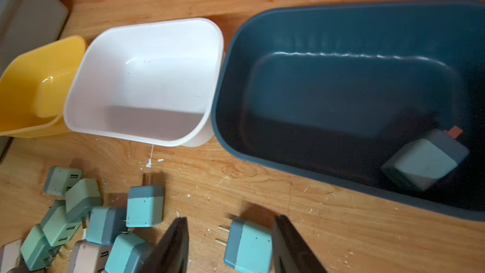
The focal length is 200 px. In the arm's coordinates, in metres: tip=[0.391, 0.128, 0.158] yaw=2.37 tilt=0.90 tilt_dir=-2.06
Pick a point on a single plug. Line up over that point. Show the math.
Single plug: at (423, 165)
Spot straight below the gripper: (272, 212)
Error right in the picture: about 0.128 m
Error up in the picture: about 0.036 m
Picture right, in the arm's axes = (cos(yaw), sin(yaw)) = (cos(2.37), sin(2.37)) = (-0.717, 0.697)
Picture up, in the arm's axes = (-sin(yaw), cos(yaw)) = (-0.697, -0.717)
Move = error right * picture right + error up * picture up = 0.128 * (-0.717, 0.697) + 0.036 * (-0.697, -0.717) = (-0.117, 0.063) m
Target = tip + move = (0.391, 0.128) + (-0.117, 0.063) = (0.274, 0.191) m
Length of the move = sqrt((-0.117)^2 + 0.063^2) = 0.133 m
Lined up already (within 0.02 m)? 0.133 >= 0.02, so no
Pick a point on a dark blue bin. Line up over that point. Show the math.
Dark blue bin: at (350, 31)
Spot straight below the gripper: (272, 212)
Error right in the picture: about 0.103 m
Error up in the picture: about 0.173 m
Picture right, in the arm's axes = (cos(yaw), sin(yaw)) = (cos(2.37), sin(2.37)) = (-0.717, 0.697)
Picture up, in the arm's axes = (-sin(yaw), cos(yaw)) = (-0.697, -0.717)
Move = error right * picture right + error up * picture up = 0.103 * (-0.717, 0.697) + 0.173 * (-0.697, -0.717) = (-0.194, -0.052) m
Target = tip + move = (0.391, 0.128) + (-0.194, -0.052) = (0.197, 0.076) m
Length of the move = sqrt((-0.194)^2 + (-0.052)^2) = 0.201 m
Lined up already (within 0.02 m)? 0.201 >= 0.02, so no
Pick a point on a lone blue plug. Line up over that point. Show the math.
Lone blue plug: at (248, 250)
Spot straight below the gripper: (272, 212)
Error right in the picture: about -0.023 m
Error up in the picture: about -0.032 m
Picture right, in the arm's axes = (cos(yaw), sin(yaw)) = (cos(2.37), sin(2.37)) = (-0.717, 0.697)
Picture up, in the arm's axes = (-sin(yaw), cos(yaw)) = (-0.697, -0.717)
Move = error right * picture right + error up * picture up = -0.023 * (-0.717, 0.697) + (-0.032) * (-0.697, -0.717) = (0.039, 0.007) m
Target = tip + move = (0.391, 0.128) + (0.039, 0.007) = (0.430, 0.135) m
Length of the move = sqrt(0.039^2 + 0.007^2) = 0.040 m
Lined up already (within 0.02 m)? 0.040 >= 0.02, so no
